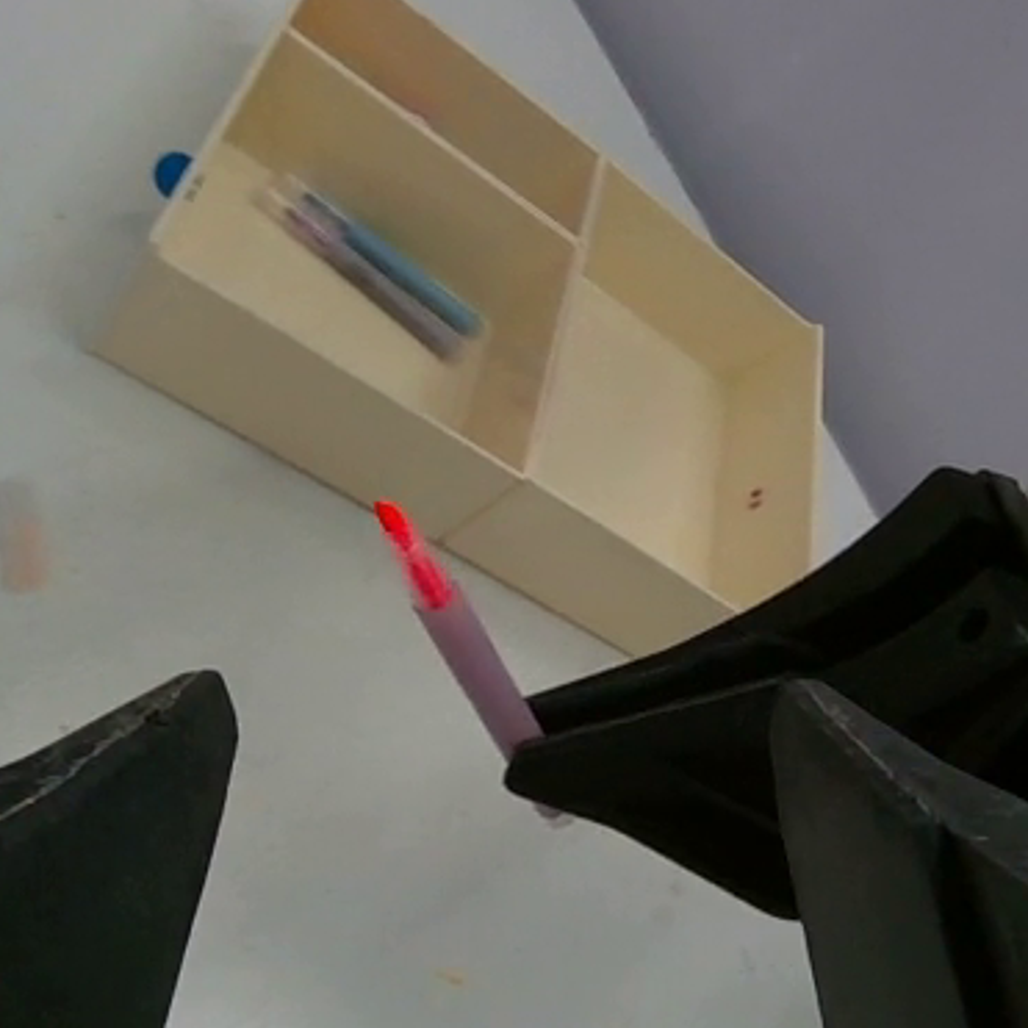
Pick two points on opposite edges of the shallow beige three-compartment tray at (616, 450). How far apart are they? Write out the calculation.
Real size ~ 34.3 cm
Opposite edges: (207, 145), (813, 508)
Size in pixels = sqrt((813 - 207)**2 + (508 - 145)**2) = 706 px
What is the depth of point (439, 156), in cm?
49.1
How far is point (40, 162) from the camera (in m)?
0.441
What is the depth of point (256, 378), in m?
0.418
